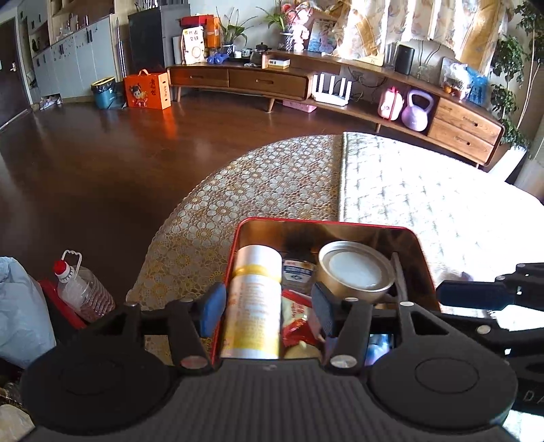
Prompt: Need to know if the spot at pixel (348,239) is further from the camera than the spot at pixel (223,345). Answer yes or no.
Response: yes

Prompt: Which is the far one, the spot at pixel (430,121) or the can at (355,269)? It may not be in the frame, in which case answer "absent".
Response: the spot at pixel (430,121)

Prompt: Does the spot at pixel (303,213) lie beyond 52 centimetres of the camera? Answer yes or no.
Response: no

Prompt: Locate a tin and estimate the distance from the camera (centimetres). It may not be in the frame, in which case answer "absent".
Response: (326,224), 24.4 centimetres

Prompt: Give a pixel on a crinkly red packet, and its distance along the optical axis in centimetres. It may not be in the frame, in which case answer "absent".
Response: (299,320), 20.3 centimetres

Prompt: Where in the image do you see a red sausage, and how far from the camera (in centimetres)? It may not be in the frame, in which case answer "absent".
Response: absent

Prompt: Where in the image do you see a small labelled bottle, and how far from the camera (in centimetres)? It may not be in the frame, in which case answer "absent".
Response: (298,270), 24.8 centimetres

